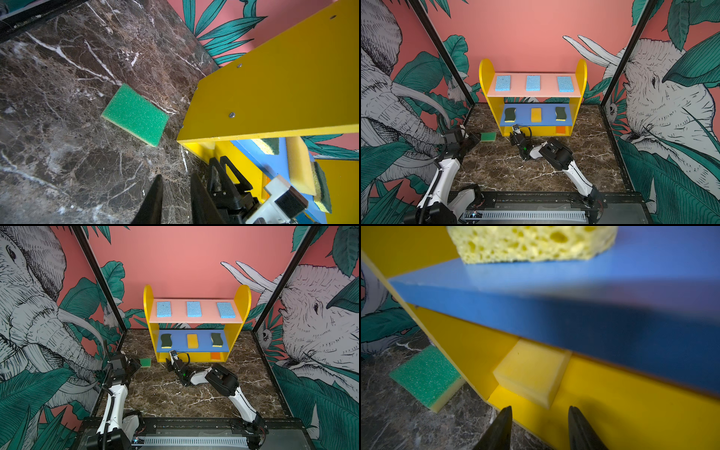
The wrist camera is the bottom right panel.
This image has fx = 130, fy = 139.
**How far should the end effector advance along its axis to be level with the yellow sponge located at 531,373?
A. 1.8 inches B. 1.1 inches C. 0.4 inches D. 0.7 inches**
A.

